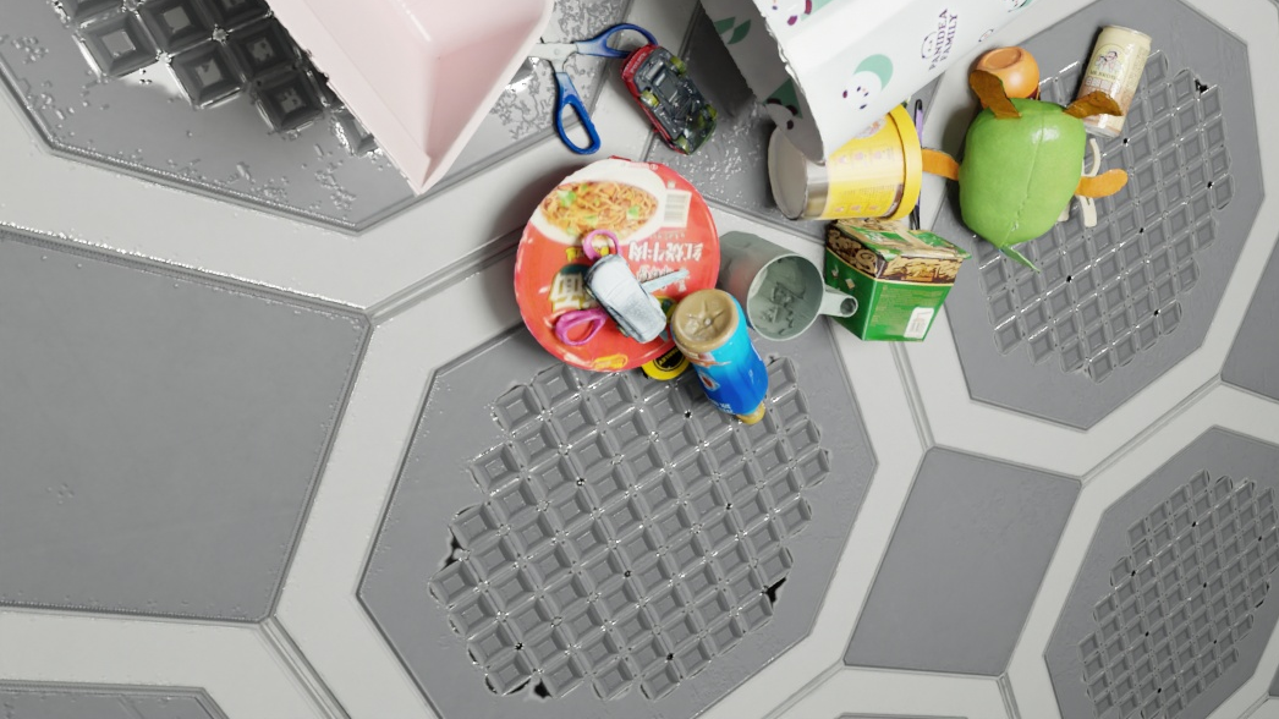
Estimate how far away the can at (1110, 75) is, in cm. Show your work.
Endpoints: (1128, 27), (1091, 133)
True span ≈ 12.6 cm
Apparent span = √((1128 − 1091)² + (133 − 27)²) = 112 px
Focal length ≈ 1120 px
Distance from the camera = focal length × true span / apparent span = 1120 × 12.6 / 112 = 126.0 cm
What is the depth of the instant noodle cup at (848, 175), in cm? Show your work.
Endpoints: (767, 162), (922, 162)
True span ≈ 14.8 cm
Apparent span = 922 − 767 = 155 px
Distance from the camera = focal length × true span / apparent span = 1120 × 14.8 / 155 = 106.9 cm
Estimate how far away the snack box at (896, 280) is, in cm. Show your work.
Endpoints: (824, 256), (969, 256)
True span ≈ 14.7 cm
Apparent span = 969 − 824 = 145 px
Distance from the camera = focal length × true span / apparent span = 1120 × 14.7 / 145 = 113.5 cm
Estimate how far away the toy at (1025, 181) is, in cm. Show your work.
Endpoints: (968, 74), (1128, 180)
True span ≈ 19.8 cm
Apparent span = √((1128 − 968)² + (180 − 74)²) = 192 px
Distance from the camera = focal length × true span / apparent span = 1120 × 19.8 / 192 = 115.5 cm
